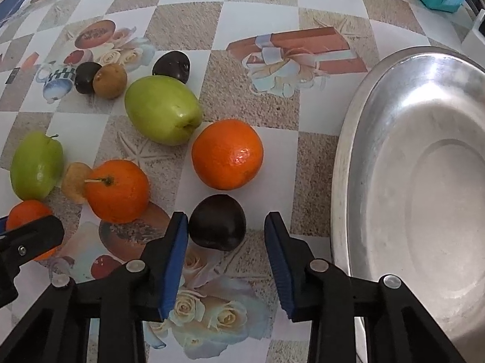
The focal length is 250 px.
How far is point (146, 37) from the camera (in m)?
0.196
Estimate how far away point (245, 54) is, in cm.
17.3
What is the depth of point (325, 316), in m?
0.052
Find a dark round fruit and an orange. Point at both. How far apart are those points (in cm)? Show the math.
Dark round fruit: pixel (216, 225), depth ≈ 11.4 cm
Orange: pixel (228, 151), depth ≈ 11.7 cm
Gap across the image ≈ 3.5 cm
Depth gap = 11.7 − 11.4 = 0.3 cm
Straight-line distance = √(gap across the image² + depth gap²) = √(3.5² + 0.3²) = 3.5 cm
